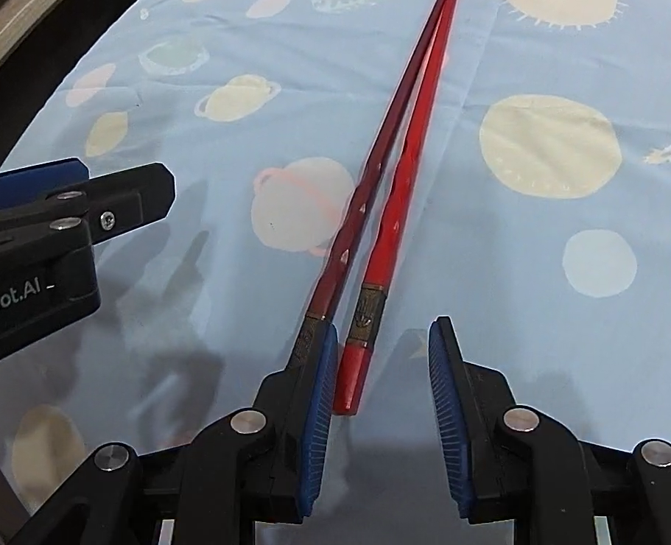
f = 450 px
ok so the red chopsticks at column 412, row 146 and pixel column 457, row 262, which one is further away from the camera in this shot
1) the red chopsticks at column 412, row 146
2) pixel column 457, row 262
1
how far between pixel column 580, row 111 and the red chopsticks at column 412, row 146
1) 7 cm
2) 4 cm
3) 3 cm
1
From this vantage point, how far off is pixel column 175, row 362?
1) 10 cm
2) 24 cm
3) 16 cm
3
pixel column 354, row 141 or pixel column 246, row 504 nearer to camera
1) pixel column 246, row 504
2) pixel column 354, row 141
1
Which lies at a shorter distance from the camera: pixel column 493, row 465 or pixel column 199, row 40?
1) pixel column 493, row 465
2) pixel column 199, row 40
1
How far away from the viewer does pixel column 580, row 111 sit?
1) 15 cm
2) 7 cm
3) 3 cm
1
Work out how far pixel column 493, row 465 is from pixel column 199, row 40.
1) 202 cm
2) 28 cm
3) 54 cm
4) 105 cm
2
